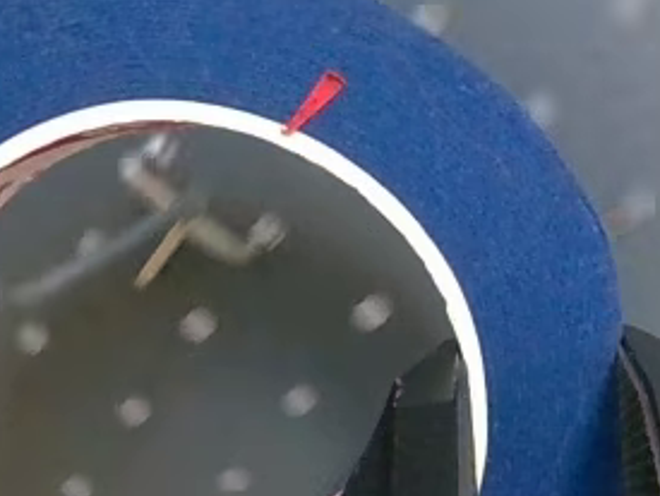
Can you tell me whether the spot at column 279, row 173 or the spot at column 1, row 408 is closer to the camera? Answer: Should be the spot at column 279, row 173.
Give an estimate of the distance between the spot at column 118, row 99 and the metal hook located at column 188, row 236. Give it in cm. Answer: About 10.6 cm apart.
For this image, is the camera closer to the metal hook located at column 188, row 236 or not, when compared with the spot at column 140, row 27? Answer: no
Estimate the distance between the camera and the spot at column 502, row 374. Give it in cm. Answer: 12.4 cm, roughly.
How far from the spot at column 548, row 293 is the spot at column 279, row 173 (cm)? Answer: Around 10.8 cm, point to point.
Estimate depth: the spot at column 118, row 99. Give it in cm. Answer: The camera is 12.7 cm from the spot at column 118, row 99.
